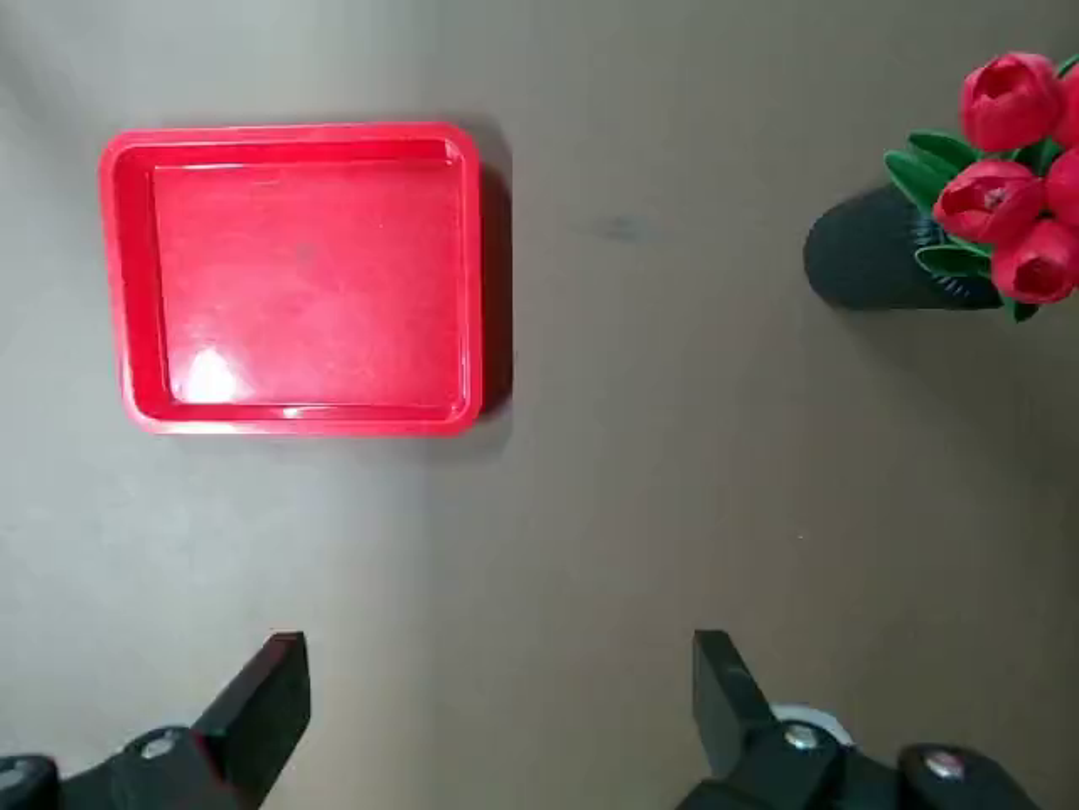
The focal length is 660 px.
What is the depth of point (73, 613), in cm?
65.2
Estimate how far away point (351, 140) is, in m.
0.542
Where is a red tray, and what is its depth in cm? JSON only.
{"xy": [294, 265], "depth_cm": 58.8}
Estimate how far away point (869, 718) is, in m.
0.617
